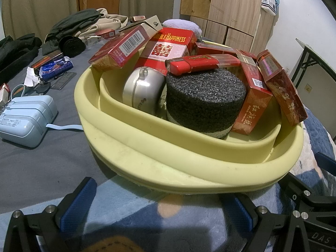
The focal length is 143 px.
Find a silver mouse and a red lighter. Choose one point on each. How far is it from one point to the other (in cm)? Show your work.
Silver mouse: at (143, 88), depth ≈ 10.2 cm
Red lighter: at (202, 63), depth ≈ 9.8 cm
Gap in the image plane ≈ 5.1 cm
Depth gap = 10.2 - 9.8 = 0.4 cm
Straight-line distance = √(gap in the image plane² + depth gap²) = √(5.1² + 0.4²) = 5.1 cm
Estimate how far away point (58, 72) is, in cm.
21.0
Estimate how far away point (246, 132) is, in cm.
11.5
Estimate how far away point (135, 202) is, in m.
0.09
